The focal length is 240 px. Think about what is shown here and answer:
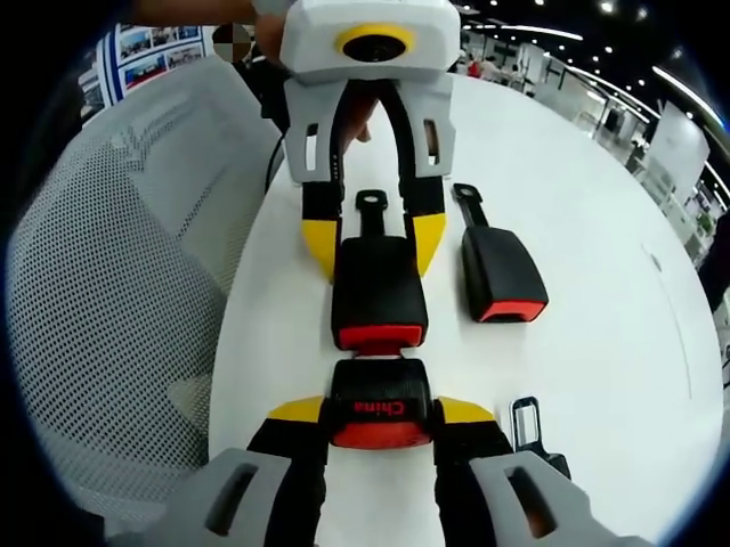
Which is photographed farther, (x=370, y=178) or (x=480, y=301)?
(x=370, y=178)

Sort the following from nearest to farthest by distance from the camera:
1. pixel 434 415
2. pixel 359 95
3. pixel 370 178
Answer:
pixel 434 415, pixel 359 95, pixel 370 178

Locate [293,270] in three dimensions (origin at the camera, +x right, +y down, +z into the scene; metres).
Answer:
(-0.060, -0.010, 0.181)

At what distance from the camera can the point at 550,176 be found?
11.59 inches

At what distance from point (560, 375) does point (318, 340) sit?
18.2 centimetres

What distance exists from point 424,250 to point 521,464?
0.135 meters

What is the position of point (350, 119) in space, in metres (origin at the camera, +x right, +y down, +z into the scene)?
(-0.014, -0.108, 0.133)

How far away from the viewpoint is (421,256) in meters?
0.159

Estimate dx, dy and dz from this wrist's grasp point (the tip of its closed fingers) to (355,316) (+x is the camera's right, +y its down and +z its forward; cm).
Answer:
(-1.3, -4.4, 0.4)

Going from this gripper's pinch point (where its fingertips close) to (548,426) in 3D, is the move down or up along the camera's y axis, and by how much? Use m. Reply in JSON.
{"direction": "down", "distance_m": 0.039}

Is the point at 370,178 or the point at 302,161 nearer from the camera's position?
the point at 302,161

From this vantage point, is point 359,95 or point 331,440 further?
point 359,95

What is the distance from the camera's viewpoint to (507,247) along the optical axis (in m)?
0.160

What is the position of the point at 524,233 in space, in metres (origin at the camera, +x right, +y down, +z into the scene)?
(0.157, -0.052, 0.211)

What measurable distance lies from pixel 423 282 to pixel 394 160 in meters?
0.181

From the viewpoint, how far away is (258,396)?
0.424 feet

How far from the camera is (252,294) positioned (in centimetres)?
16.9

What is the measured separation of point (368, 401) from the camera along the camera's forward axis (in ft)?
0.343

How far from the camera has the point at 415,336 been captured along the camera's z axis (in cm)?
13.3

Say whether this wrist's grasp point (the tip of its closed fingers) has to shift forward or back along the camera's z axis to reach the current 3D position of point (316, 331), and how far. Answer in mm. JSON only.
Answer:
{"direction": "forward", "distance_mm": 30}

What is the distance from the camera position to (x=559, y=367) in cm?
13.7

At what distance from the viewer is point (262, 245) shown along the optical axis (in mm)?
195

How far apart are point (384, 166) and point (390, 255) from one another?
0.535 feet

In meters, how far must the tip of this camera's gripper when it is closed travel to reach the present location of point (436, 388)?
0.037

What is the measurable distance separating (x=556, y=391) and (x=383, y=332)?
0.459ft

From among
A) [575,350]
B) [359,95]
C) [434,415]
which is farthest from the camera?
[575,350]

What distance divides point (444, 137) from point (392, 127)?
32mm
